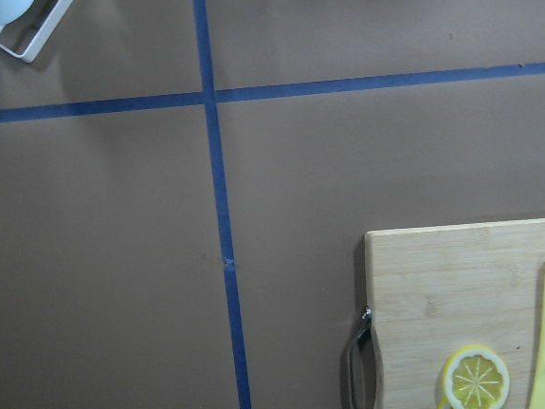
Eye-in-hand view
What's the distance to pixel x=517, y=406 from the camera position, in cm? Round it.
36
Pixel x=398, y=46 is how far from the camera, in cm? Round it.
36
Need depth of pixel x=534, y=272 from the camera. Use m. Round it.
0.36
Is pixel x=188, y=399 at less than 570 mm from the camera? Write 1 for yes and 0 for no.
1
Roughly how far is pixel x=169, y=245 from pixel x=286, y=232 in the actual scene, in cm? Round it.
10
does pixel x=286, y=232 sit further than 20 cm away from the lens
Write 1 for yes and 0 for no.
1
